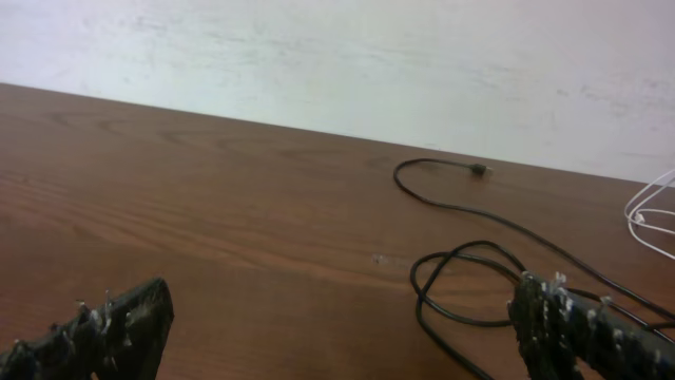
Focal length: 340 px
Estimate how far from the lens pixel (120, 203) is. [centimetres] A rough figure will do. Write numbers in words.
=> thirty-nine centimetres
Is pixel (328, 258) nearer the camera than pixel (474, 138) is? Yes or no?
=> yes
how far is pixel (120, 203) from pixel (474, 138) in real life
[centimetres] A rough figure will do. Write numbers in words.
=> fifty-four centimetres
Is pixel (304, 201) more distant from the camera than 20 centimetres? Yes or no?
=> yes
How far back from the lens is pixel (629, 282) (centimetres)? A rough figure will do. Write numbers in words.
=> thirty-six centimetres
